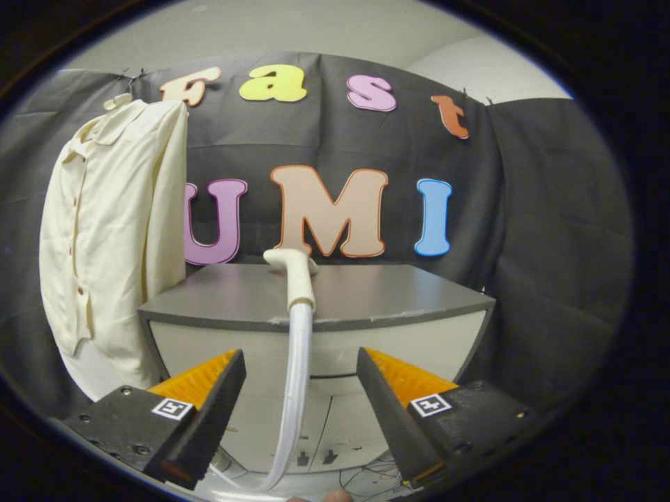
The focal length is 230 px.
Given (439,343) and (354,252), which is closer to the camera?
(439,343)

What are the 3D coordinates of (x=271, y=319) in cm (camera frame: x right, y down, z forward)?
(-6.9, 8.7, 23.4)

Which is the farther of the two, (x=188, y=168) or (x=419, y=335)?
(x=188, y=168)

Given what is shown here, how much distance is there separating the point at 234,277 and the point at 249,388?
22.3 cm

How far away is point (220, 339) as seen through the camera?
0.225 metres

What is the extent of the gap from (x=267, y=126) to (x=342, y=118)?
0.239 metres

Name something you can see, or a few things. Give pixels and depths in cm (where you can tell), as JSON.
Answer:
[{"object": "grey cabinet", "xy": [343, 296], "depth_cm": 32.5}, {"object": "floor", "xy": [370, 474]}, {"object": "cream button-up shirt", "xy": [109, 223]}]

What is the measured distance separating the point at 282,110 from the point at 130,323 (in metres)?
0.744

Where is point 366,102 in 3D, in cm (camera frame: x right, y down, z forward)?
(12.9, -59.0, 63.0)

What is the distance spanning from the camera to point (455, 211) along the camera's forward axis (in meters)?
0.754

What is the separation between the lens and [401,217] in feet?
2.333

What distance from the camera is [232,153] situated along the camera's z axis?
566mm

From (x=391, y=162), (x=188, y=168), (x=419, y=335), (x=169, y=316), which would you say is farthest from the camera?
(x=391, y=162)

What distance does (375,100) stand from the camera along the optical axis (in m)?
0.634

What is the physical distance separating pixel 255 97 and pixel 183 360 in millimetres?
821

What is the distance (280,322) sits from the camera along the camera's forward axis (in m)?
0.237

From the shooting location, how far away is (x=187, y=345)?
8.45 inches

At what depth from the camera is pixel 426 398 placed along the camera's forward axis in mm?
73
